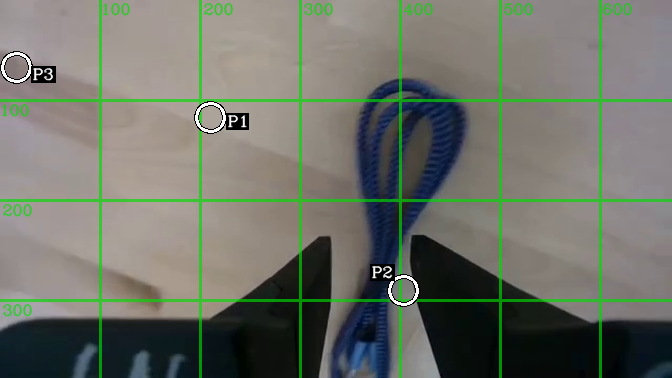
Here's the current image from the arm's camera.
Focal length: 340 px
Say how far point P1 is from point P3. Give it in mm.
82
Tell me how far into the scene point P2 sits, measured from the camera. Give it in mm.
144
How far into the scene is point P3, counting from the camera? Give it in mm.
131
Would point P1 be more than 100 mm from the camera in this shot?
yes
